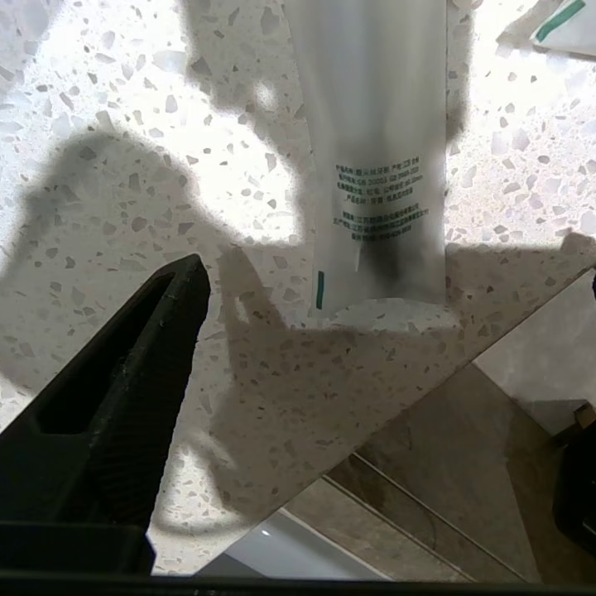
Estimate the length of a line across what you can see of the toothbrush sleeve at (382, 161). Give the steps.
Actual size ≈ 3.1 cm
Endpoints: (314, 161), (445, 161)
Apparent size = 445 − 314 = 131 px
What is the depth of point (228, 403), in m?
0.170
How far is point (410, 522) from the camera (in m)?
0.600
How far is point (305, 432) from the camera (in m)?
0.175
